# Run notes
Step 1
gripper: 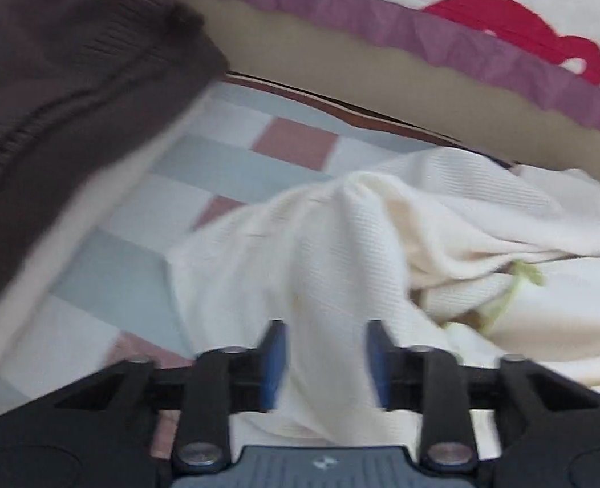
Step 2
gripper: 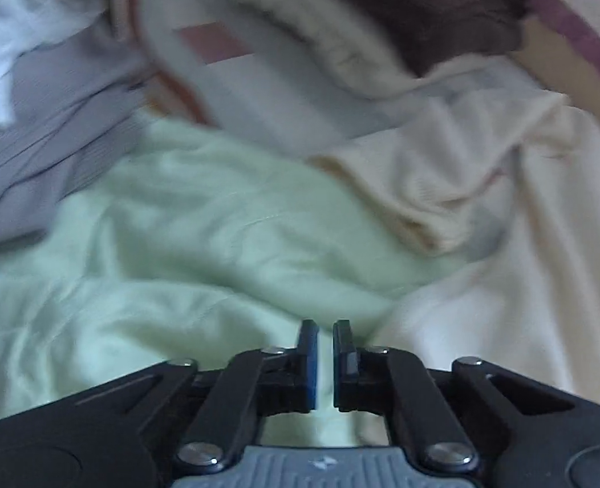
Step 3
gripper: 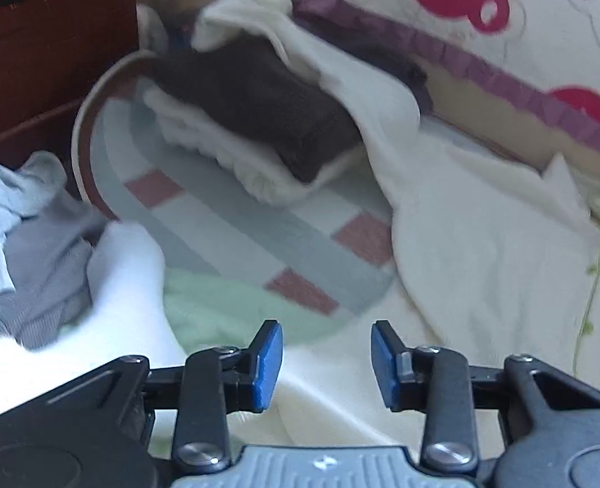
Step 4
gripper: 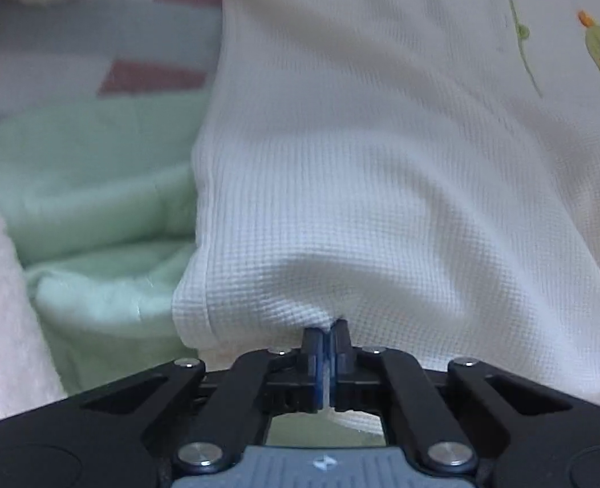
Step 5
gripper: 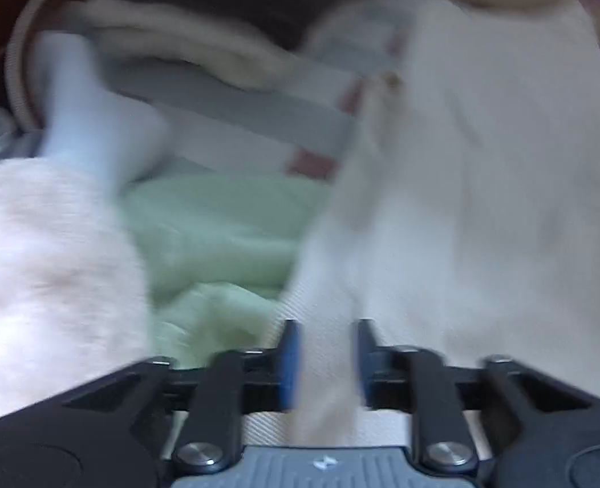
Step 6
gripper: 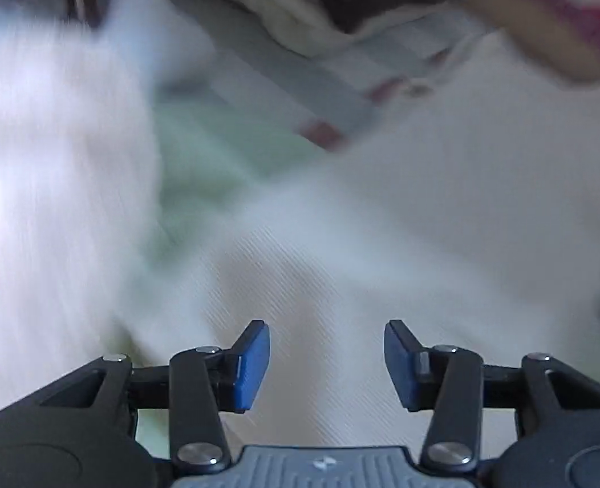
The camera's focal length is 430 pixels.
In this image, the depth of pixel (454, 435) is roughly 66mm.
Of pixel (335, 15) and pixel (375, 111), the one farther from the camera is pixel (375, 111).
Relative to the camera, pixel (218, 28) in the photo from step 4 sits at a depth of 285mm.
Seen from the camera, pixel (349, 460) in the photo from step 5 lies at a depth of 64mm.
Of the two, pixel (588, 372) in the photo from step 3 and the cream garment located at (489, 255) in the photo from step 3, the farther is the cream garment located at (489, 255) in the photo from step 3.
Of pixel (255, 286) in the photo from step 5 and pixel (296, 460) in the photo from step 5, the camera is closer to pixel (296, 460) in the photo from step 5.
